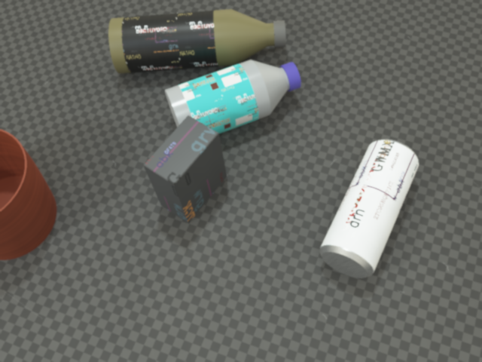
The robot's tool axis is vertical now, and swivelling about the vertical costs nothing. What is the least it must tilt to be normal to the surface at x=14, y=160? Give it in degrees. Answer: ~85°
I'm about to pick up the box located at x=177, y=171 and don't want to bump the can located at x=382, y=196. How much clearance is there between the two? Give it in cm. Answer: ~12.5 centimetres
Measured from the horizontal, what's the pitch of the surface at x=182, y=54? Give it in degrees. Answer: ~72°
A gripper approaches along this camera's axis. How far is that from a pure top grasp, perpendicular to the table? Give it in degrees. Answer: ~29°
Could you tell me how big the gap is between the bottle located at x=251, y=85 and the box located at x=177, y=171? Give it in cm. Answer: ~1.0 centimetres
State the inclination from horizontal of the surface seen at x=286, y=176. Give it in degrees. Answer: ~0°
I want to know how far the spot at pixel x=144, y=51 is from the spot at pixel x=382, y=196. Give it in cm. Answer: ~31.2 centimetres
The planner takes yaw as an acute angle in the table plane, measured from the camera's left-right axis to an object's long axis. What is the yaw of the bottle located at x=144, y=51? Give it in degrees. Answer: ~2°
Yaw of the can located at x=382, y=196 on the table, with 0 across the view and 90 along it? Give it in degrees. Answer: ~62°
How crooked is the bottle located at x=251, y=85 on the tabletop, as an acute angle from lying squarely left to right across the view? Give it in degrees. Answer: ~22°
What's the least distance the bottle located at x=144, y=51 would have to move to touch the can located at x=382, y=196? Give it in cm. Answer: ~16.4 centimetres
